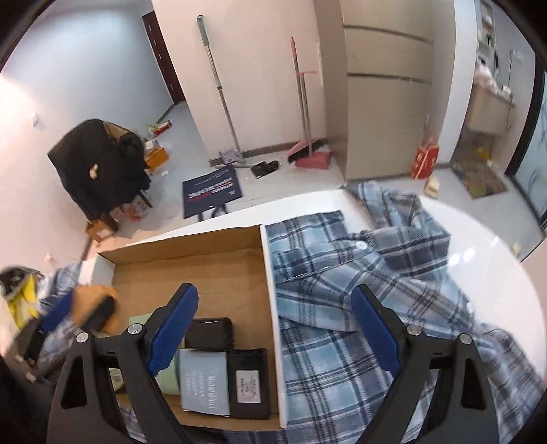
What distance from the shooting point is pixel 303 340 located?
0.568 feet

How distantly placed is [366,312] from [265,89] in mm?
1437

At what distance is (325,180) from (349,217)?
1.13m

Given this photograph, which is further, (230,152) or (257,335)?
(230,152)

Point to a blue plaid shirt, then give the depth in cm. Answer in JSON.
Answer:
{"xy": [330, 290], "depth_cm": 18.0}

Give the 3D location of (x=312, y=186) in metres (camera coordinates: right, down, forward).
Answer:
(0.252, -0.266, 1.300)

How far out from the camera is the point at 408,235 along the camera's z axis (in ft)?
0.60

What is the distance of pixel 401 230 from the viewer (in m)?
0.19

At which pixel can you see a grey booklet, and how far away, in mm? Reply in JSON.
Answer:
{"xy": [202, 383], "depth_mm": 140}

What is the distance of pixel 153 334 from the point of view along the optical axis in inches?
2.57

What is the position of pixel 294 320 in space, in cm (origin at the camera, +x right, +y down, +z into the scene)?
(2.0, 8.6, 18.3)

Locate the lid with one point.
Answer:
[92,307]

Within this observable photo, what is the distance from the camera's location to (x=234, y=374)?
145 millimetres

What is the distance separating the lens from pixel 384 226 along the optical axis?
210mm

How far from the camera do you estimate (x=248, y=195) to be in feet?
4.40

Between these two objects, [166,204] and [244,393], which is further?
[166,204]

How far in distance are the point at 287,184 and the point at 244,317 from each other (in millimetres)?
1216

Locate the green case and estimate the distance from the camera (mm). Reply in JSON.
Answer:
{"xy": [168, 376], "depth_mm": 151}

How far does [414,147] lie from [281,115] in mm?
930

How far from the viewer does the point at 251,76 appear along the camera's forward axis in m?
1.08

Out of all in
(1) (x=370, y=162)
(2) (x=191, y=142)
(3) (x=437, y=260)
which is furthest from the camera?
(2) (x=191, y=142)
